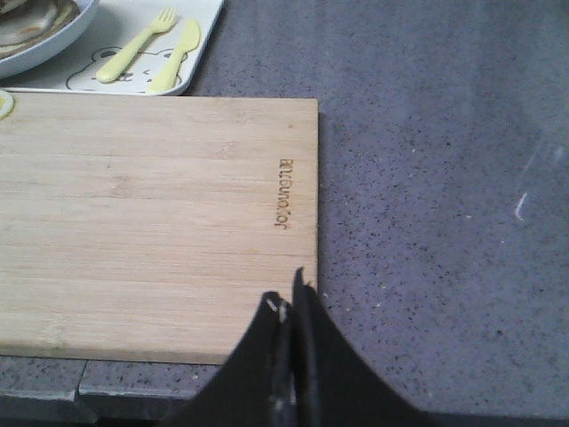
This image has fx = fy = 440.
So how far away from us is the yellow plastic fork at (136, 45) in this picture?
Roughly 47.7 centimeters.
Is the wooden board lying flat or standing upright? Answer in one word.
Flat
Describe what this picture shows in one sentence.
A dark gripper reaches over a dark speckled countertop with a light wooden board on it, and behind the board is a white tray holding a pale yellow fork and a matching knife-like utensil.
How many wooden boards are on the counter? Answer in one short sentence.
There is one wooden board on the counter.
